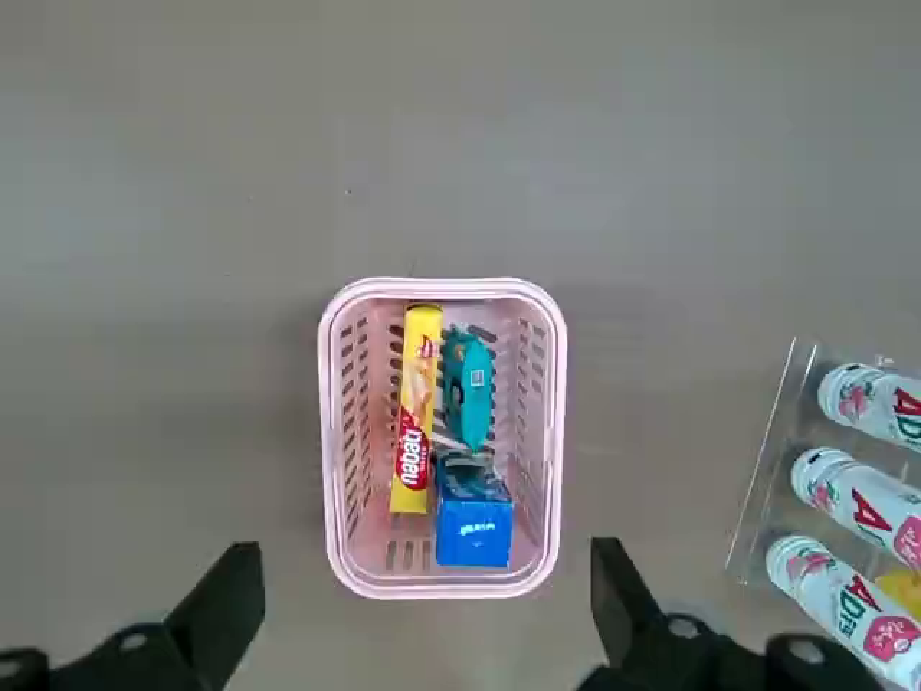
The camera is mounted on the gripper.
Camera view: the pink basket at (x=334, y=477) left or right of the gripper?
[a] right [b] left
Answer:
b
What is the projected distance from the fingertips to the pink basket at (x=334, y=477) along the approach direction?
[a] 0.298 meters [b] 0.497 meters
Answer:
a
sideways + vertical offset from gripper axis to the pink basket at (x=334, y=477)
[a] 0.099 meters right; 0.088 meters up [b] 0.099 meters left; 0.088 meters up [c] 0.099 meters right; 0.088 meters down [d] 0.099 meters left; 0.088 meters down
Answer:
d
